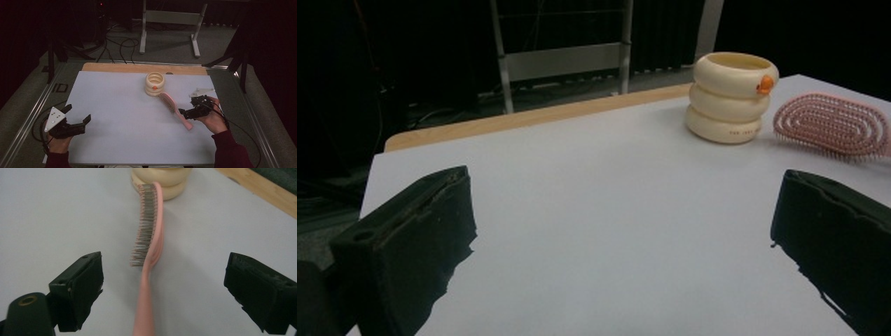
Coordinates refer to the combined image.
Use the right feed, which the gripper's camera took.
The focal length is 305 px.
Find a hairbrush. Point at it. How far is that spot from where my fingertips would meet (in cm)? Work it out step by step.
Where the fingertips would meet: pixel (622, 186), depth ~ 11.2 cm
Hairbrush: pixel (832, 126), depth ~ 36.4 cm
Ahead = object depth - fingertip depth = 36.4 - 11.2 = 25.2 cm
Right of the fingertips ~ 28.0 cm
Down from the fingertips ~ -5.7 cm
Distance = sqrt(ahead**2 + right**2 + down**2) = sqrt(25.2**2 + 28.0**2 + (-5.7)**2) = 38.1 cm
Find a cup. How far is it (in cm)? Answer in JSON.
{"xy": [733, 98], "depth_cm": 36.8}
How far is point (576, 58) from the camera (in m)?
1.774
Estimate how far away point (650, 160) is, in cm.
37.2
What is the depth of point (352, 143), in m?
1.301
